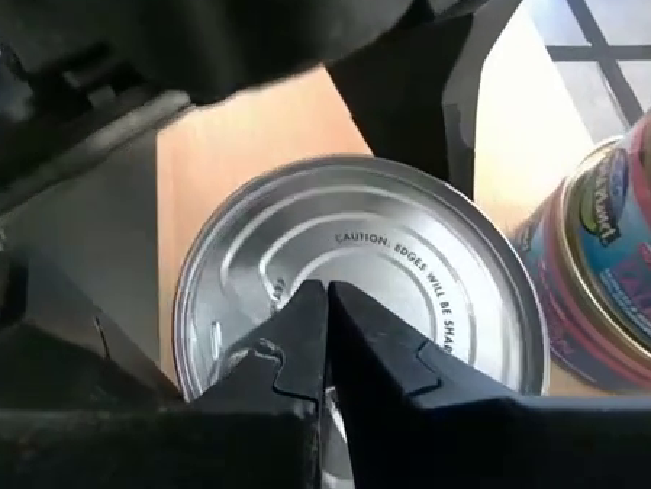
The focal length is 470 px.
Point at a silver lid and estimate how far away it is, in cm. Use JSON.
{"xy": [350, 219], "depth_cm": 12.2}
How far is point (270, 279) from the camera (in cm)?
11.8
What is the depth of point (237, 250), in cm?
11.9
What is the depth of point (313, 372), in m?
0.07
